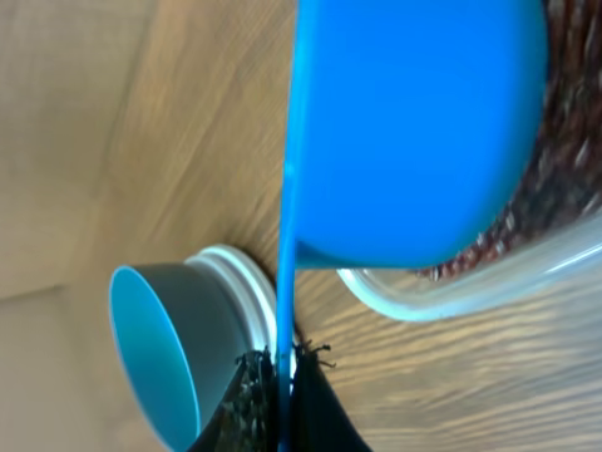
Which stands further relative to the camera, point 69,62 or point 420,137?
point 69,62

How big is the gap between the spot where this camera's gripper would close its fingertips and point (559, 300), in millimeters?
166

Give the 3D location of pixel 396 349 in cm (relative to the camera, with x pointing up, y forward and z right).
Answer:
(-8.4, 27.9, 6.5)

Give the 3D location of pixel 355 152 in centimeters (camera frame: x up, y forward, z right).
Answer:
(1.4, 7.8, 1.0)

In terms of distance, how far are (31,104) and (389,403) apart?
511 millimetres

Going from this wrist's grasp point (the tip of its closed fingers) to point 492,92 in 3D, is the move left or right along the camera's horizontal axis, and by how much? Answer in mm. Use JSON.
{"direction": "right", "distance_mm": 40}

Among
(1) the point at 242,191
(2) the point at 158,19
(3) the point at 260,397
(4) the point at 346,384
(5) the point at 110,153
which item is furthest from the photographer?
(5) the point at 110,153

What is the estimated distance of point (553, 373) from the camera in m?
0.209

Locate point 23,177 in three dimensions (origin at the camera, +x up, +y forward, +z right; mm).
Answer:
(71, 586, -410)

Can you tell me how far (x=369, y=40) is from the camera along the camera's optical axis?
0.074m

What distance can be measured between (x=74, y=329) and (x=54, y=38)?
31.89 inches

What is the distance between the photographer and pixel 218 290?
1.126 feet

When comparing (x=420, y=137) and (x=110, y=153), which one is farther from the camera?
(x=110, y=153)

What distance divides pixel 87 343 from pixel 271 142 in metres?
0.854

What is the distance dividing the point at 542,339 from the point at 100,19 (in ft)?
1.577

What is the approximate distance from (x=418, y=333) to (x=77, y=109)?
1.629 ft

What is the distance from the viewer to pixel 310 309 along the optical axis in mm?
336

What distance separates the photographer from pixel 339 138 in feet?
0.251

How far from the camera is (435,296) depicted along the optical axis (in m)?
0.174

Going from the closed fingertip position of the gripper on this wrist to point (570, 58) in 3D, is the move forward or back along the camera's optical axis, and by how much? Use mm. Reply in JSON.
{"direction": "forward", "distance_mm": 46}

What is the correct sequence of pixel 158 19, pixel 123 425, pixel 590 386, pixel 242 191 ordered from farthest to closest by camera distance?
pixel 123 425 → pixel 158 19 → pixel 242 191 → pixel 590 386

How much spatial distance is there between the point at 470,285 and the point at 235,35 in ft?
0.914

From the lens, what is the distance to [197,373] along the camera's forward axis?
288 millimetres

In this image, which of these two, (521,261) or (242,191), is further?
(242,191)

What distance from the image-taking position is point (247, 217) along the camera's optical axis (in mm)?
372

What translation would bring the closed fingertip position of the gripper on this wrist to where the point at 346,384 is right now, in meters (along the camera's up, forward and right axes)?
(-0.091, 0.226, 0.038)

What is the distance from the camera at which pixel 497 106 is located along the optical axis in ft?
0.268
